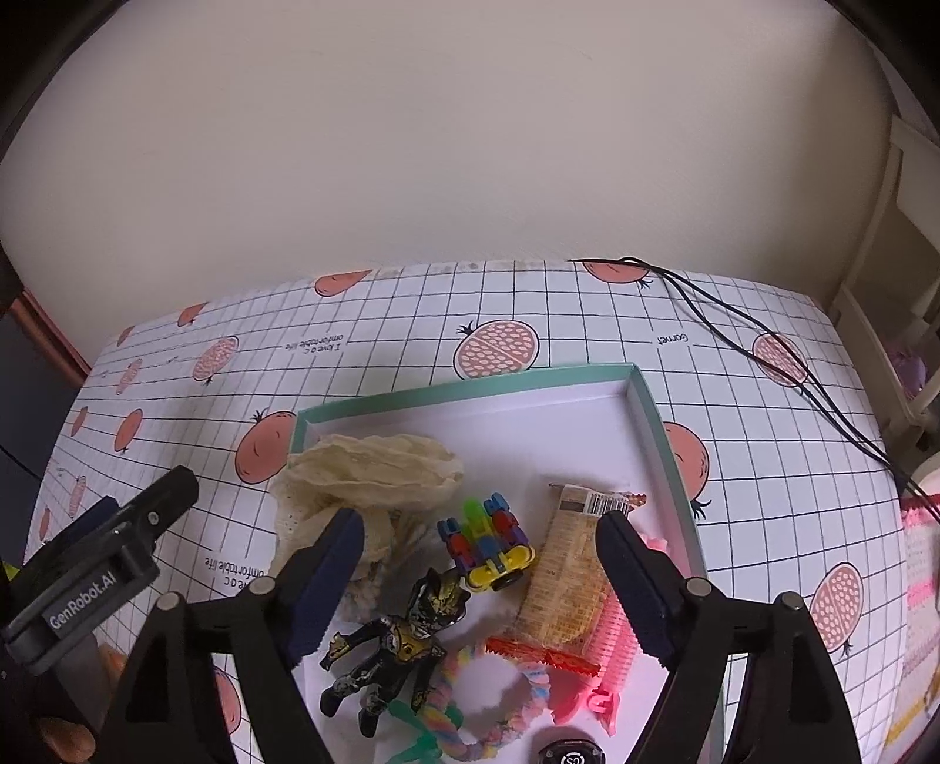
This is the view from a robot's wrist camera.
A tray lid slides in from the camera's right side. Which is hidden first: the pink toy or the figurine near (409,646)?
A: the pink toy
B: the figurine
A

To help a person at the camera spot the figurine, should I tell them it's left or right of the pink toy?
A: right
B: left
B

